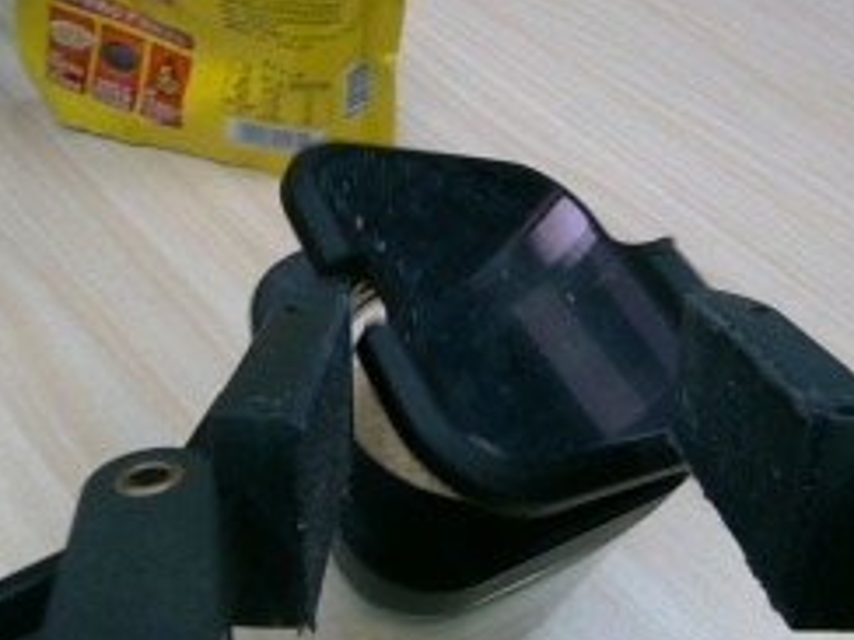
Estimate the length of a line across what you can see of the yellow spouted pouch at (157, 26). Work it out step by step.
Real span ≈ 13.1 cm
Edge pixels: (19, 26), (400, 26)
Span in pixels = 400 - 19 = 381 px
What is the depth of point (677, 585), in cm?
21.2
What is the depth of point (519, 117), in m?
0.336
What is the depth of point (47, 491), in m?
0.194
